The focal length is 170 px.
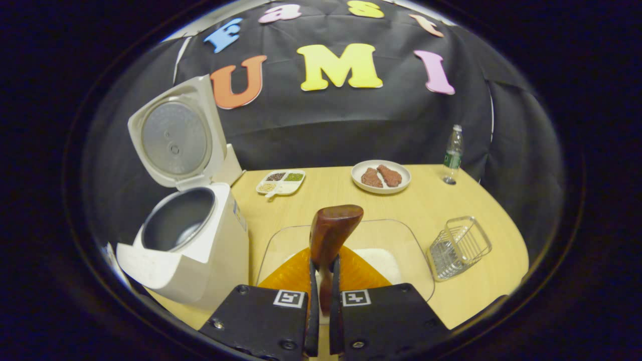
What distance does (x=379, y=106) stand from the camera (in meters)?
0.574

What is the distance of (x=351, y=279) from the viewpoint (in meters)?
0.083

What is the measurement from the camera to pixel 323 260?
10.1cm

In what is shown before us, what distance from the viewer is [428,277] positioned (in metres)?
0.196

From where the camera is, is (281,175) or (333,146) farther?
(333,146)

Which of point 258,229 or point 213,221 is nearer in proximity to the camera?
point 213,221

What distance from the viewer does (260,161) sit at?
73.1 cm

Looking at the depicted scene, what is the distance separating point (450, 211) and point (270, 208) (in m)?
0.510

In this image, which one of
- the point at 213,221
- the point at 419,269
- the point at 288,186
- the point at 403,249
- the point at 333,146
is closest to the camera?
the point at 213,221

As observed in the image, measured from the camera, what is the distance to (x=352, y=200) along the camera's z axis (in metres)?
0.442

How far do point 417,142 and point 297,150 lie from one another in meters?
0.560

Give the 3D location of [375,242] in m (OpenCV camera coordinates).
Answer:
(0.111, 0.138, 0.302)

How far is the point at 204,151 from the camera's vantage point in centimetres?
24.7

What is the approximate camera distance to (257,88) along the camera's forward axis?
0.555m

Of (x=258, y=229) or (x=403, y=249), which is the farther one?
(x=258, y=229)

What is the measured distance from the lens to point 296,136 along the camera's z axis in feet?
2.179

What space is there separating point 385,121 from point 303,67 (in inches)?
17.74

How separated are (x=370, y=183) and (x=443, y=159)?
52.8cm

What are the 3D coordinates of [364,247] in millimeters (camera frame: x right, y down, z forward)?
(87, 146, 293)

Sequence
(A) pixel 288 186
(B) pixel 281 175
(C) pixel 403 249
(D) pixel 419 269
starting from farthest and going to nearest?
(B) pixel 281 175
(A) pixel 288 186
(C) pixel 403 249
(D) pixel 419 269

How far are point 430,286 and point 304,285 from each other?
0.875ft

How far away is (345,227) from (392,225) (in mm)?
302

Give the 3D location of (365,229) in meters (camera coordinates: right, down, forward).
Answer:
(0.097, 0.117, 0.338)
